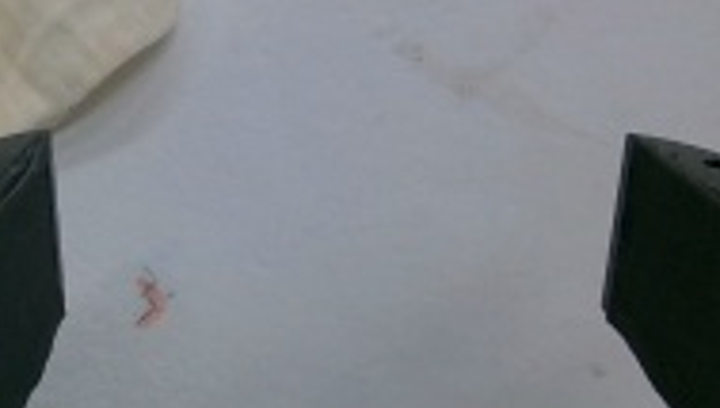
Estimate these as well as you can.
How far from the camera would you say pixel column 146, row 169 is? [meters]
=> Around 0.184 m.
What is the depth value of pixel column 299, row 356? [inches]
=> Around 6.4 in.
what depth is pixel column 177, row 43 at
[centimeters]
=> Around 20.7 cm.
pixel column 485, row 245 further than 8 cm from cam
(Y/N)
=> Y.
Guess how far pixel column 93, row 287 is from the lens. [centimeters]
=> Around 16.6 cm.
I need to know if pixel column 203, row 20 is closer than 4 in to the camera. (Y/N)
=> N.
